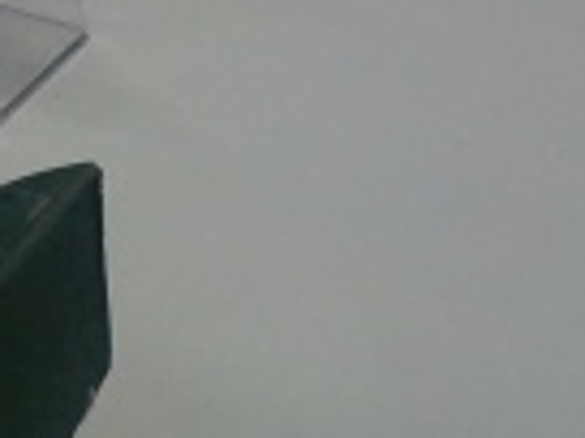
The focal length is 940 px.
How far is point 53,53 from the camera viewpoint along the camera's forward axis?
302 millimetres

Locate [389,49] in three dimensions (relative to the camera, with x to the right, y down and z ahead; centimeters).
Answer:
(3.2, -5.5, 29.9)

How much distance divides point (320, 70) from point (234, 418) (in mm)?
123

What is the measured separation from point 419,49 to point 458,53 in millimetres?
13

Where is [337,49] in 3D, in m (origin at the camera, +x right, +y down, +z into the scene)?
(0.015, -0.055, 0.301)

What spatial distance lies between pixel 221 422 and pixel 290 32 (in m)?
0.14

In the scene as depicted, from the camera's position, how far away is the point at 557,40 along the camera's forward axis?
0.30m

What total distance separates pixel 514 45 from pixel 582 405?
5.19 inches

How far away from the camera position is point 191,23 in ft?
1.03

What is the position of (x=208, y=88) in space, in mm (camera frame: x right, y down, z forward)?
(-25, -41, 291)

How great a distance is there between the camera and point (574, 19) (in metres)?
0.30

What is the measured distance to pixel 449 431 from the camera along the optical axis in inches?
8.16

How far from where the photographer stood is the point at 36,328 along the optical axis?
0.08 m

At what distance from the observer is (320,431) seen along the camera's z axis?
209 mm

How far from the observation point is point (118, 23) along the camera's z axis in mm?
317

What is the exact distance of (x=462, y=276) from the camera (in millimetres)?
235

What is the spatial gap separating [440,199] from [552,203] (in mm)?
30
